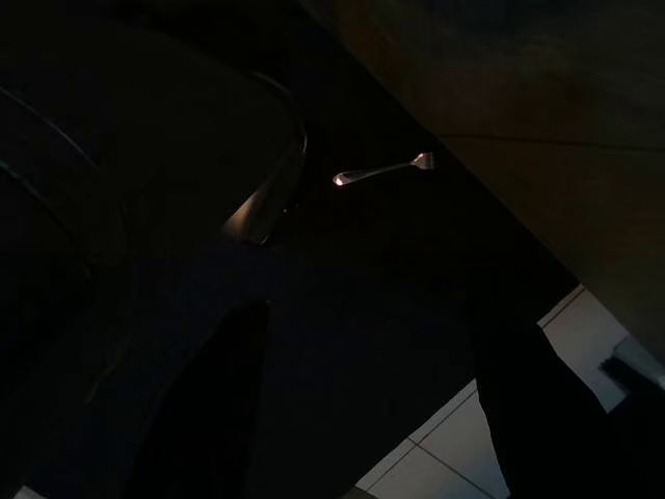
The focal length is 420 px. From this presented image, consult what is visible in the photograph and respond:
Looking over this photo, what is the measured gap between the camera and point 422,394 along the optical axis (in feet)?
2.204

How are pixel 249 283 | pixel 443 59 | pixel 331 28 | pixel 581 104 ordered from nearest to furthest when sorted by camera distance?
pixel 581 104
pixel 443 59
pixel 331 28
pixel 249 283

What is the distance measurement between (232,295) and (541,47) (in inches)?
20.34

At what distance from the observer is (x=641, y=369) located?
2.268 feet

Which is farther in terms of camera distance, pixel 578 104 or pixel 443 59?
pixel 443 59

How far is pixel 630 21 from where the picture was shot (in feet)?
0.425

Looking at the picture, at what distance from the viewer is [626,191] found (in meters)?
0.232

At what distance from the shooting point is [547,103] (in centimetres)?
21.2

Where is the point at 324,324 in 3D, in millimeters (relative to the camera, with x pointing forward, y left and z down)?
(625, 13, 122)

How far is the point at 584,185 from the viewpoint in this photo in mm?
266

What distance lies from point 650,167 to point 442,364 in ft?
1.695

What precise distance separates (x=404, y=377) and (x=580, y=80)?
0.561 metres

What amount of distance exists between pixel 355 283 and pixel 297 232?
0.113m

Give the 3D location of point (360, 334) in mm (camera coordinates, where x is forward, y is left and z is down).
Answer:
(633, -40, 137)

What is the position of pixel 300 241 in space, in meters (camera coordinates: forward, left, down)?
(0.590, 0.046, -0.002)

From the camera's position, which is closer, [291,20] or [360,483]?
[291,20]

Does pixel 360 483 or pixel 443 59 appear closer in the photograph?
pixel 443 59

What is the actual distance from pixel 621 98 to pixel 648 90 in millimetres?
15

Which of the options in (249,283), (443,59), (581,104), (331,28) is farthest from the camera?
(249,283)

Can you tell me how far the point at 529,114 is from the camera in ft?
0.789

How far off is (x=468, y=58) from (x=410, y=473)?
0.688 meters

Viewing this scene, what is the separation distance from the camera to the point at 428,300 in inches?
24.66

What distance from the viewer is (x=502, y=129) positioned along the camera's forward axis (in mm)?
293
